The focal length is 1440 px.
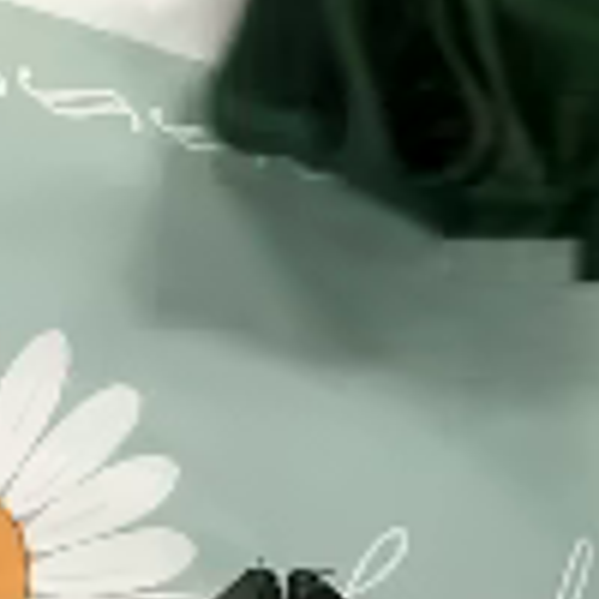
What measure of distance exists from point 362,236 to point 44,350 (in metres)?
0.096

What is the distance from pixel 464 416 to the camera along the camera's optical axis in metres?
0.389

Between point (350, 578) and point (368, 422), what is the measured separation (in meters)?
0.041

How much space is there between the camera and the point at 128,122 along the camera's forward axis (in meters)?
0.353

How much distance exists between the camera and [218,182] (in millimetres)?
363

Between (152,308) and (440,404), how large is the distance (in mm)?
87

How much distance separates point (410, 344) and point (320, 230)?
39 millimetres

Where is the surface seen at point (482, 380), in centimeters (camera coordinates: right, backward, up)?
(5.0, -39.5, -2.2)

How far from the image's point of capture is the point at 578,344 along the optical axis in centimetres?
41.7

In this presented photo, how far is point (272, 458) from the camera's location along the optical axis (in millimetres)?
355

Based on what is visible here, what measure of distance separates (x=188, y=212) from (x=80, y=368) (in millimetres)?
50

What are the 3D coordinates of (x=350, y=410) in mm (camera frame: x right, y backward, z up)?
(13, -370, -29)

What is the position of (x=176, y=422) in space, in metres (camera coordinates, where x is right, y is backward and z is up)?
(-0.029, -0.343, -0.029)

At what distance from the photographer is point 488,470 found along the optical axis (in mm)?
389

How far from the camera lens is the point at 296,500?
1.167 feet

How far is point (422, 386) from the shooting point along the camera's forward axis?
38.4 cm

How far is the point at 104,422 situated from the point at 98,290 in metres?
0.031

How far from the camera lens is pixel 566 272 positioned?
41.9 centimetres
